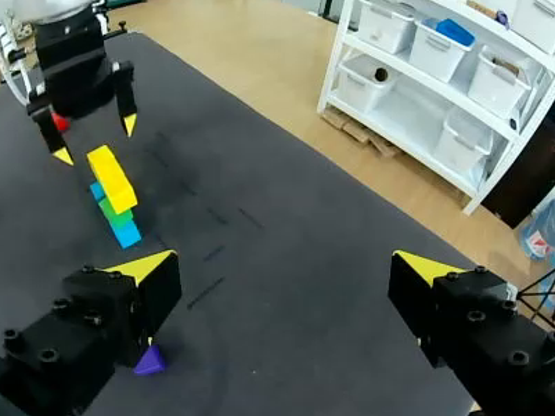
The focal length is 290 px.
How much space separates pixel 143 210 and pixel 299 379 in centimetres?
30.3

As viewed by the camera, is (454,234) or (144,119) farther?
(454,234)

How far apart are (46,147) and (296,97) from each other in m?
1.661

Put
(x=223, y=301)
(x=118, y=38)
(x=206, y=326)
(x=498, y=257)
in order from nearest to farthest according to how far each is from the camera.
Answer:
1. (x=206, y=326)
2. (x=223, y=301)
3. (x=118, y=38)
4. (x=498, y=257)

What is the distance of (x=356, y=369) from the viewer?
303mm

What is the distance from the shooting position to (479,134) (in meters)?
1.255

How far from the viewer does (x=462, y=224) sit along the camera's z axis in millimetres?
1363

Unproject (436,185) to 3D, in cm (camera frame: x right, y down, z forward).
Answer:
(91.7, -9.9, 151.9)

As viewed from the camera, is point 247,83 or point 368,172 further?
point 247,83

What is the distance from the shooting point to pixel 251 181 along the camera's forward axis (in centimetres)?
45.3

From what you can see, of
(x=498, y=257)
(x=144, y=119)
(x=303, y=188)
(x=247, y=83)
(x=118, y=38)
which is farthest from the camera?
(x=247, y=83)

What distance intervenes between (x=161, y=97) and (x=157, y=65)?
0.492 ft

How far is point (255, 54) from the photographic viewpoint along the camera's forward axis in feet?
7.020

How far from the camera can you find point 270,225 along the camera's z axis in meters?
0.411

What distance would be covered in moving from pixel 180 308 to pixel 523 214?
181.5 cm

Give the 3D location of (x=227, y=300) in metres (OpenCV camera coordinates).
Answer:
(-0.060, 0.114, 0.340)

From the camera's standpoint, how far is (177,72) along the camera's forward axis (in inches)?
24.11

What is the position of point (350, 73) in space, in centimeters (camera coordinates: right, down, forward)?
(40.0, -72.5, 144.0)

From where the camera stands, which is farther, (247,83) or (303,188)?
(247,83)

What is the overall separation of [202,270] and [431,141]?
1.533 m

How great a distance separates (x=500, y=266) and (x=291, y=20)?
3062mm

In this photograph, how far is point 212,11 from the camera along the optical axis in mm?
2652

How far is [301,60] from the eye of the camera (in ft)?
7.177
